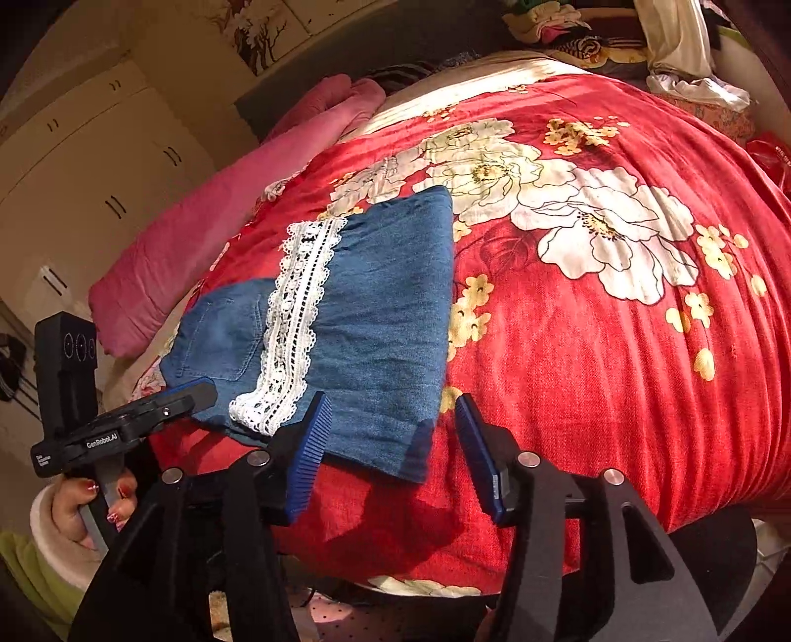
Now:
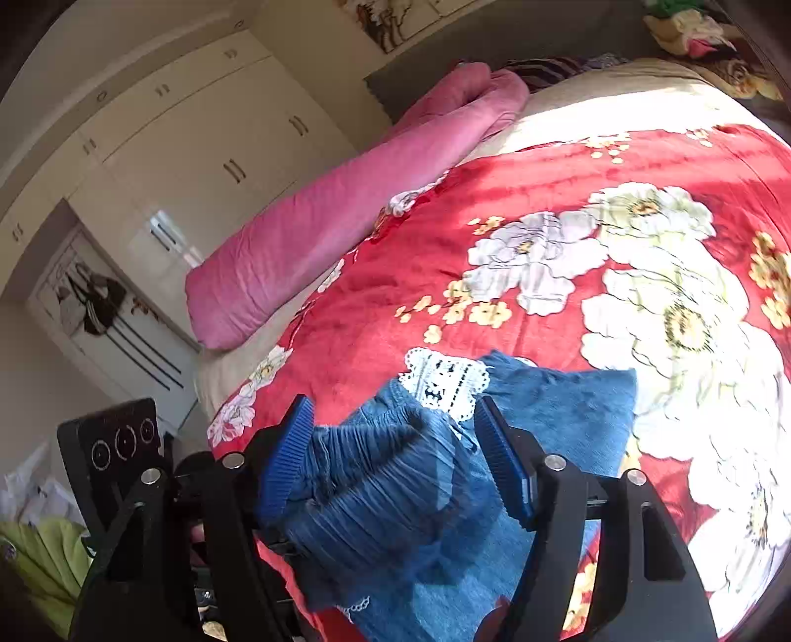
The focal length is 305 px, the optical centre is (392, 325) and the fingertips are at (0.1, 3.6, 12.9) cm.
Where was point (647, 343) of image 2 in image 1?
[460, 187]
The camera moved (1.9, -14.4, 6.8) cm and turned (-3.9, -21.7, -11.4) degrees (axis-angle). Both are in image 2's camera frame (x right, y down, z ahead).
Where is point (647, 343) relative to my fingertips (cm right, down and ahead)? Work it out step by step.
Match in image 1: (460, 187)
Lens distortion: too large to triangulate
Depth ~ 15.2 cm
Right of the camera ~ 17.3 cm
Down from the camera ~ 1.3 cm
From the fingertips = (right, down, depth) - fingertips = (17.3, 1.3, 15.2) - (0.1, 3.6, 12.9) = (17.2, -2.3, 2.3) cm
Between the fingers? no
